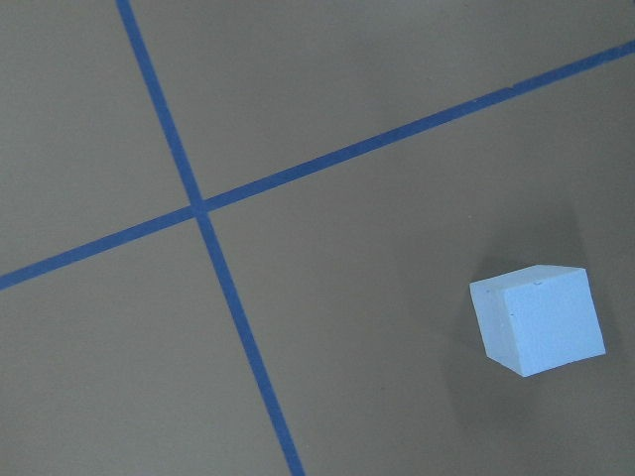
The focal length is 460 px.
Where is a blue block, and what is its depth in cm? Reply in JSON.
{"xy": [537, 316], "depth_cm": 31.2}
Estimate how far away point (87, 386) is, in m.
0.353
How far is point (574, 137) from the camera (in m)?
0.380
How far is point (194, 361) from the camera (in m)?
0.358
